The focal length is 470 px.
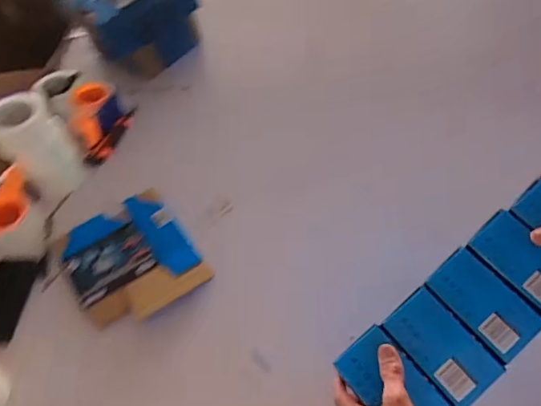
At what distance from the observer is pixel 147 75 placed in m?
1.212

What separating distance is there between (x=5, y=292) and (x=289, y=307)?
0.598 metres

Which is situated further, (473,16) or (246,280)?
(473,16)

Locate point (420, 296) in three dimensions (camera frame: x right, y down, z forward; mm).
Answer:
(170, 106, 528)

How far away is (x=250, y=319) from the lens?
104.2 centimetres

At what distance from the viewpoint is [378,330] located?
52.0cm

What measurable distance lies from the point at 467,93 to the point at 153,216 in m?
1.060

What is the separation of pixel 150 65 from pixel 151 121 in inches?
9.37

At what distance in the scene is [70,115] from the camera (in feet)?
3.166

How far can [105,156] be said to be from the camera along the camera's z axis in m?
0.961

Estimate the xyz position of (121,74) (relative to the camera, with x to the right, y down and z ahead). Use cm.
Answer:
(-38.6, -33.3, 120.5)

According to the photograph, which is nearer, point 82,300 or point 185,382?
point 185,382

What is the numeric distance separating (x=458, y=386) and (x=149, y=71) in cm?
103.1

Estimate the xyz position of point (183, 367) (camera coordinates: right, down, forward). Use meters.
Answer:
(-0.135, 0.253, 0.720)

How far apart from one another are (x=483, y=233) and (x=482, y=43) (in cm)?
106.6

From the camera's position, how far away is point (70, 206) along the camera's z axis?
0.937 metres

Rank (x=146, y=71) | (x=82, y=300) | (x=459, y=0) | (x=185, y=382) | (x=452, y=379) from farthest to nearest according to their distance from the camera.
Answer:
1. (x=459, y=0)
2. (x=146, y=71)
3. (x=82, y=300)
4. (x=185, y=382)
5. (x=452, y=379)

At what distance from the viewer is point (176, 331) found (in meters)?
0.778

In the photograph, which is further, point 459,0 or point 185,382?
point 459,0

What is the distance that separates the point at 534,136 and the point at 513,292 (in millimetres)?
1185

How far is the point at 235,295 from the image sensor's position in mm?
1018

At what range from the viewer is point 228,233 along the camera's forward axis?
954 millimetres

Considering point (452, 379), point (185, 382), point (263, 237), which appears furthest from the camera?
point (263, 237)
